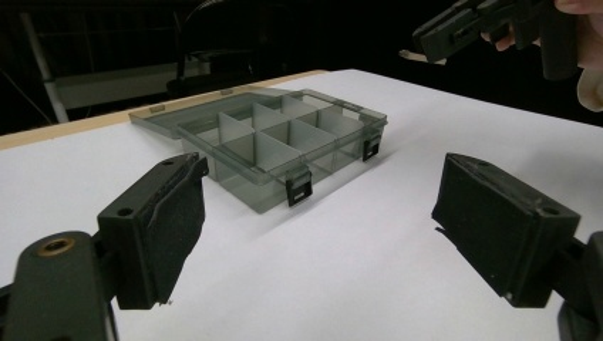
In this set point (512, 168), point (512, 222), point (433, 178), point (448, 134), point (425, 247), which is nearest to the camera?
point (512, 222)

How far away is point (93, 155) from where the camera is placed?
0.327m

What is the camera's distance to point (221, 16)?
1038mm

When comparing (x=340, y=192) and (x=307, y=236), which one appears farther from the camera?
(x=340, y=192)

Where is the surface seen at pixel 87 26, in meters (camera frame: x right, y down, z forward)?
(-1.081, -0.731, 1.545)

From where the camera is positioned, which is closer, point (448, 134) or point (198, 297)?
point (198, 297)

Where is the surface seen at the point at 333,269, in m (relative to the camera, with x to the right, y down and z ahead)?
(0.022, 0.068, 0.214)

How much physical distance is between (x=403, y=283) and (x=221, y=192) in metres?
0.171

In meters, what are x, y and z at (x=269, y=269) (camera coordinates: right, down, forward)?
(-0.022, 0.067, 0.211)

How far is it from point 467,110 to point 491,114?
38mm

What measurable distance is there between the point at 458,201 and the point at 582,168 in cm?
39.7

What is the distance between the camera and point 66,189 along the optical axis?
274 millimetres

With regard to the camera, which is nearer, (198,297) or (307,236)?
(198,297)

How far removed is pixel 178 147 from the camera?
35.5cm

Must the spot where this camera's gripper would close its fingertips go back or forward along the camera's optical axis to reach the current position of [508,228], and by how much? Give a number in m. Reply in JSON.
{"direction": "back", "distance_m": 0.034}

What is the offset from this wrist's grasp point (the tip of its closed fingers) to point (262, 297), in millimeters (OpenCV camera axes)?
(-34, 77, 81)

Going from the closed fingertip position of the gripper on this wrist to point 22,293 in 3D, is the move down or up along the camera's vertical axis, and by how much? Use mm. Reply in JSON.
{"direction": "down", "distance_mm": 18}

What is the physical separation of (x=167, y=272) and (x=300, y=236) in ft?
0.554

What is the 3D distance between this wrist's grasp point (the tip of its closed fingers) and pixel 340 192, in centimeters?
18.5

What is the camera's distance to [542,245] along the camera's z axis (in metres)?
0.071

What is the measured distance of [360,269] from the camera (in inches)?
8.48

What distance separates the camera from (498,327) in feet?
0.600

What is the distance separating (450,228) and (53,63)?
1.988 metres

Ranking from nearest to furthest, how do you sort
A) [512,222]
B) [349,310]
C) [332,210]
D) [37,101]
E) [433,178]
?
[512,222], [349,310], [332,210], [433,178], [37,101]

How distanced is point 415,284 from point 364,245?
1.80 inches

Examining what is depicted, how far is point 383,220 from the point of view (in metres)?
0.262

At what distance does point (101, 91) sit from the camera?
1472 mm
